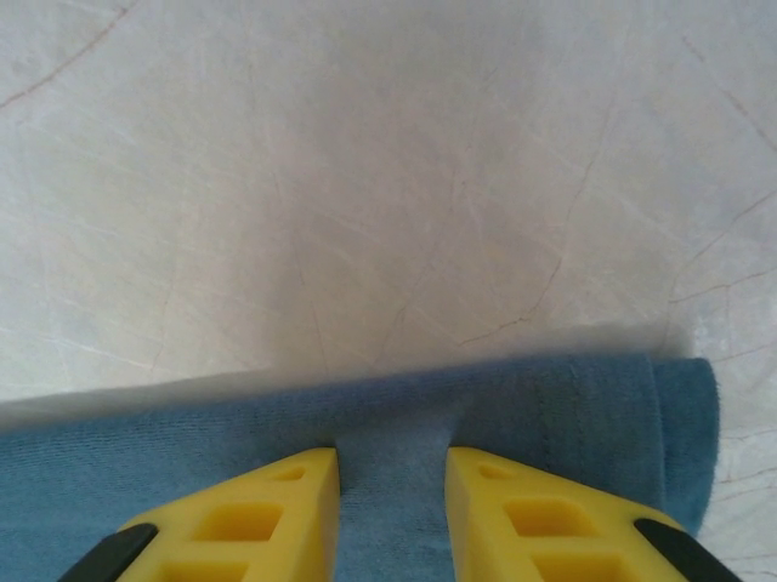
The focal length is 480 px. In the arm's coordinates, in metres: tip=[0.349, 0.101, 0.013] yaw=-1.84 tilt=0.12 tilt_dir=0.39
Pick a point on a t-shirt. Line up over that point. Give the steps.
T-shirt: at (522, 424)
Going straight down, the gripper lands at: (390, 472)
Error right in the picture ≈ 0.023 m
Error up in the picture ≈ 0.014 m
Picture right, in the arm's axes = (cos(yaw), sin(yaw)) = (cos(-1.84), sin(-1.84)) = (-0.266, -0.964)
Picture up, in the arm's axes = (-sin(yaw), cos(yaw)) = (0.964, -0.266)
Move = error right * picture right + error up * picture up = 0.023 * (-0.266, -0.964) + 0.014 * (0.964, -0.266) = (0.007, -0.026) m
New position = tip + move = (0.349, 0.101) + (0.007, -0.026) = (0.356, 0.075) m
Distance to move = sqrt(0.007^2 + (-0.026)^2) = 0.027 m
Lined up already (within 0.02 m)? 0.027 >= 0.02, so no
